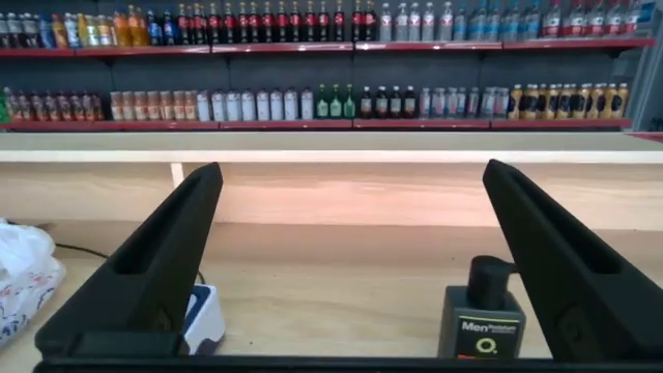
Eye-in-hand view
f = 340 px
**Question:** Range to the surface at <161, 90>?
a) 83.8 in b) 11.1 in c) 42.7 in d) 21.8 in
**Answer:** a

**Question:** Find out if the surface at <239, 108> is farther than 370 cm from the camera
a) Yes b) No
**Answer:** b

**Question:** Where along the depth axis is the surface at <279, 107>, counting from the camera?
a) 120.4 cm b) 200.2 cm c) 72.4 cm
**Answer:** b

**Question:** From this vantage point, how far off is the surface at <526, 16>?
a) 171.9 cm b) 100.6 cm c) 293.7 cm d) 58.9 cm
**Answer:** a

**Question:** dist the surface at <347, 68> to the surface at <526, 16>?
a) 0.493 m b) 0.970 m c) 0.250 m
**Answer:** b

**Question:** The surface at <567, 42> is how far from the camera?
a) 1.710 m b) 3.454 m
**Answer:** a

